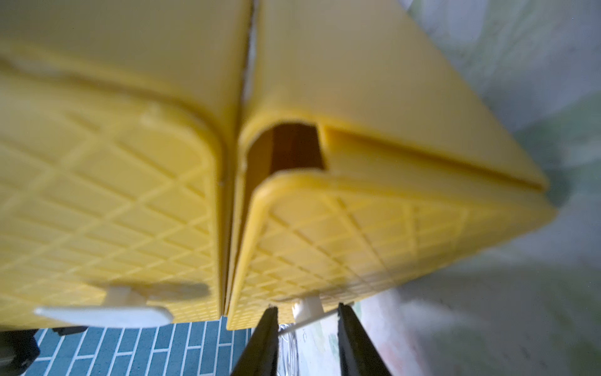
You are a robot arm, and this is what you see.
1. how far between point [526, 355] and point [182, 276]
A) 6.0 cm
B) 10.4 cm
B
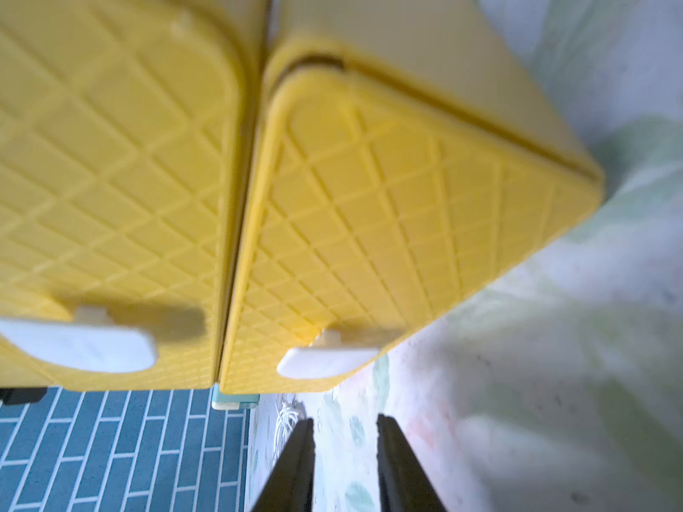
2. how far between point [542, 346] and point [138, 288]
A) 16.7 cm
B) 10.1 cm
B
